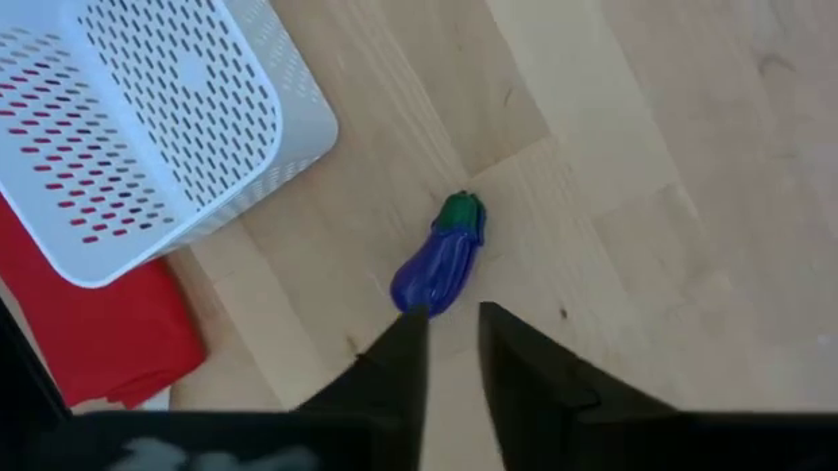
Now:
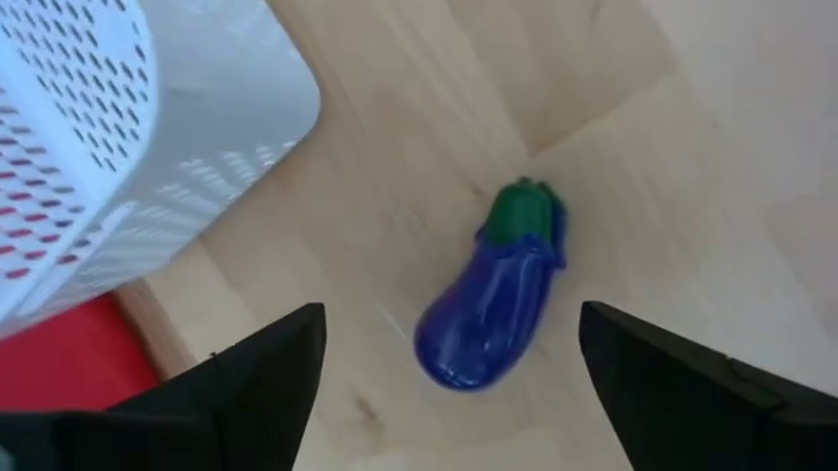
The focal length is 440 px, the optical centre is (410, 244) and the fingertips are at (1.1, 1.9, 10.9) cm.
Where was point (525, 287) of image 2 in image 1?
[458, 255]
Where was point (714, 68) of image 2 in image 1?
[570, 137]
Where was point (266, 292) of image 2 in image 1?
[287, 257]
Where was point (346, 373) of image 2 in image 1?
[341, 318]
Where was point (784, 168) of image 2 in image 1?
[606, 195]
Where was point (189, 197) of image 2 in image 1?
[258, 189]
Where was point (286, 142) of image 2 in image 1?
[316, 156]
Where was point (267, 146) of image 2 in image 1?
[307, 159]
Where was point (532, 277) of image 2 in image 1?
[463, 248]
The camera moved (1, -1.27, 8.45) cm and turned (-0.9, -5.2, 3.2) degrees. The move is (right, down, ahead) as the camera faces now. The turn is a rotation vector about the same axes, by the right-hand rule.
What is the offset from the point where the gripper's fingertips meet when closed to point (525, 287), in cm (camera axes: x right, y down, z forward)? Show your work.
Same point in image 1: (458, 255)
Lens distortion: small
With the camera's turn undone = (458, 255) rotated by (0.9, 5.2, -3.2) degrees = (499, 244)
Shift in y = 244 − 287 = -43 px
Pixels from centre = 244 − 244 = 0 px
Depth = (focal length × move down − pixels from centre × move ahead) ÷ shift = (440 × (-1.27) − 0 × 8.45) ÷ (-43) = (-558.8 − 0) ÷ (-43) = -558.8 ÷ (-43) = 13.0 cm
Right of the camera = (x − centre x) × depth ÷ focal length = (525 − 410) × 13.0 ÷ 440 = 3.4 cm
Down from the camera = (y − centre y) × depth ÷ focal length = (287 − 244) × 13.0 ÷ 440 = 1.3 cm
From the fingertips = (right, down, depth) − fingertips = (3.4, 1.3, 13.0) − (1.1, 1.9, 10.9) = (2.3, -0.6, 2.1) cm
Would closing now pinch that exact spot? no
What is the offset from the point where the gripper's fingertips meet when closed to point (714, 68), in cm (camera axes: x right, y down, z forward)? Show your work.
Same point in image 1: (570, 137)
Lens distortion: small
With the camera's turn undone = (570, 137) rotated by (0.9, 5.2, -3.2) degrees = (611, 115)
Shift in x = 611 − 714 = -103 px
Pixels from centre = 611 − 410 = 201 px
Depth = (focal length × move right − pixels from centre × move ahead) ÷ shift = (440 × 1 − 201 × 8.45) ÷ (-103) = (440 − 1698.45) ÷ (-103) = -1258.45 ÷ (-103) = 12.2 cm
Right of the camera ≈ 8.6 cm
Down from the camera ≈ -5.0 cm
From the fingertips = (right, down, depth) − fingertips = (8.6, -5.0, 12.2) − (1.1, 1.9, 10.9) = (7.5, -6.9, 1.3) cm
Would closing now pinch that exact spot? no
